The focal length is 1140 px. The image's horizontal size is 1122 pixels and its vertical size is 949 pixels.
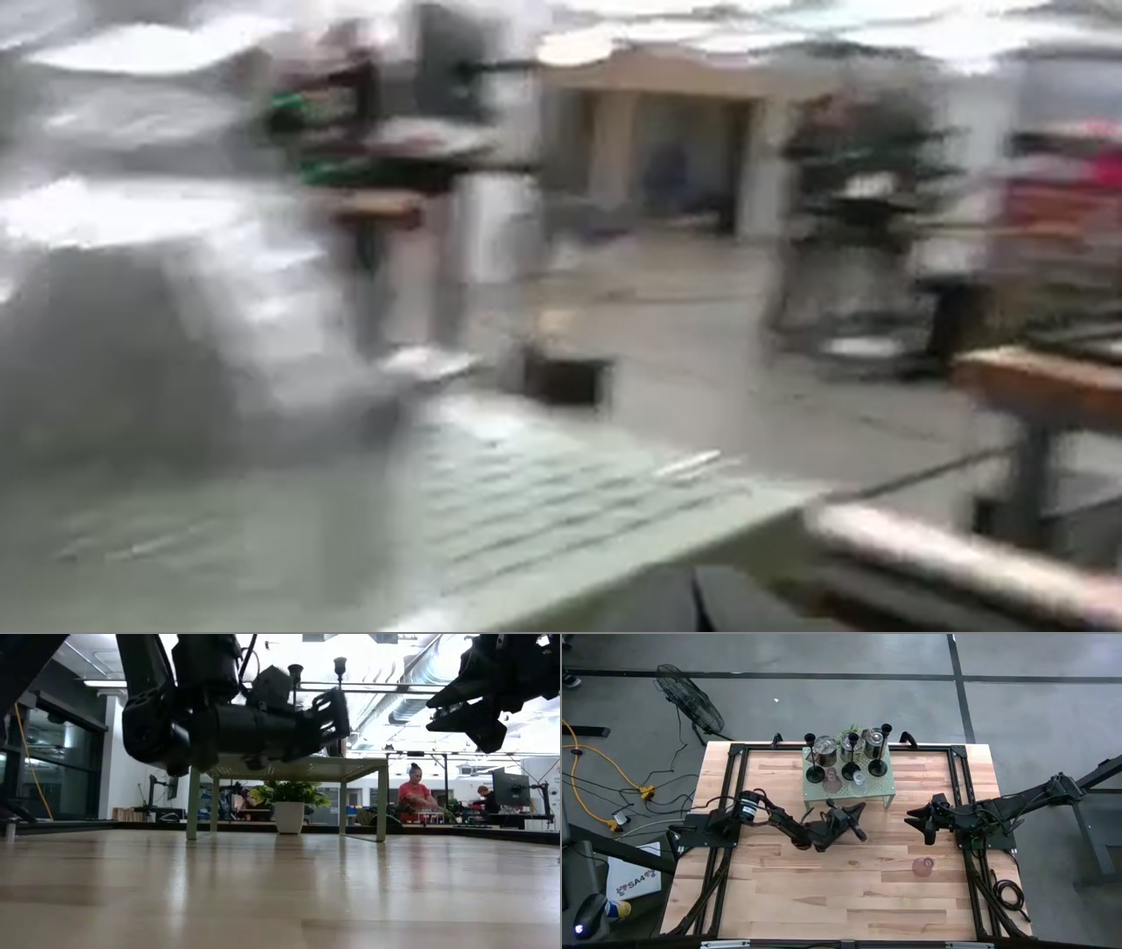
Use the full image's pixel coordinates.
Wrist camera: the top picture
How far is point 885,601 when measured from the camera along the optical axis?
48.5 centimetres

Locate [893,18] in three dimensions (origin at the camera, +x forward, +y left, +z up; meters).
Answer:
(4.348, -1.243, 1.100)

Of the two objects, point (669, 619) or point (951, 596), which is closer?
point (669, 619)

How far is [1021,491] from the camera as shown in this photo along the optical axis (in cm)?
148.3

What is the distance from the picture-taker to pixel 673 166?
4949mm

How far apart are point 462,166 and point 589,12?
107.4cm

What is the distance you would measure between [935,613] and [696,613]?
430 millimetres

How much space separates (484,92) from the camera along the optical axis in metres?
4.051

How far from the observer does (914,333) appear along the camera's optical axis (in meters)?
4.448

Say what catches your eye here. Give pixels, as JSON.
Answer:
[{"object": "clear holder", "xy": [127, 333]}]

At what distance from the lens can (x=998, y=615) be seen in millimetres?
486

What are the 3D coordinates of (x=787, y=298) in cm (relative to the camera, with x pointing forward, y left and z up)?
(478.6, -95.6, 6.6)

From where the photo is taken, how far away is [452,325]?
4.384 meters

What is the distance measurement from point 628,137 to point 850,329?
4.116 ft

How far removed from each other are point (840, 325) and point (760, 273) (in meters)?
0.408

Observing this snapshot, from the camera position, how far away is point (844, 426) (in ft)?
13.181
